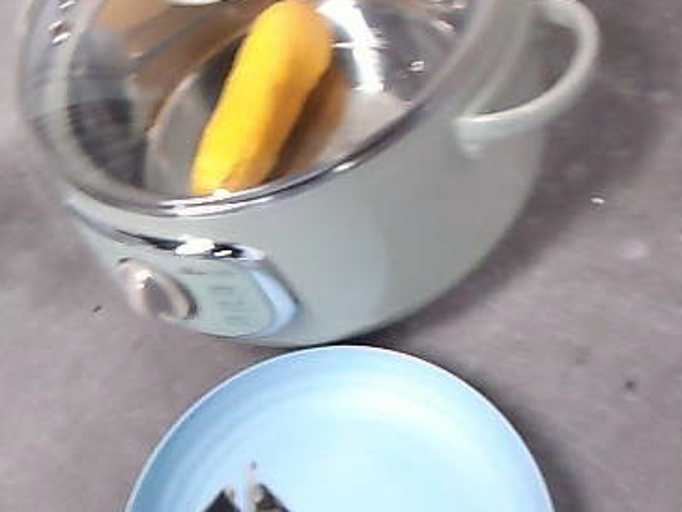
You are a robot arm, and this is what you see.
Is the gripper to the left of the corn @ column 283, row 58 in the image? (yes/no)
Yes
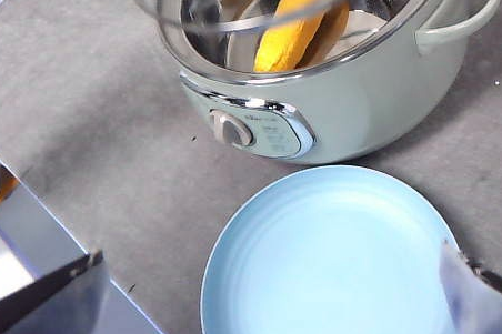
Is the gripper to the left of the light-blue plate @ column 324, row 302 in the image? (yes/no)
Yes
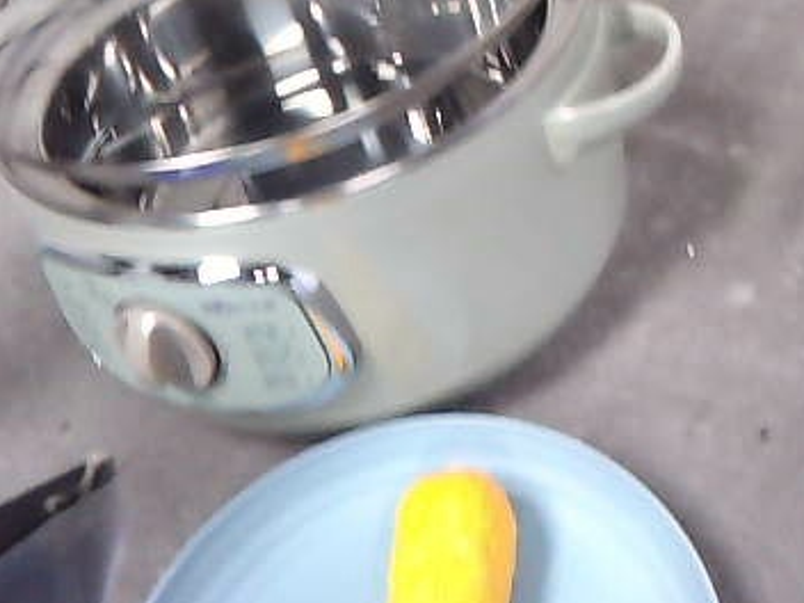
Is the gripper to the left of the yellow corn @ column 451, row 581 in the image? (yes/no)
No
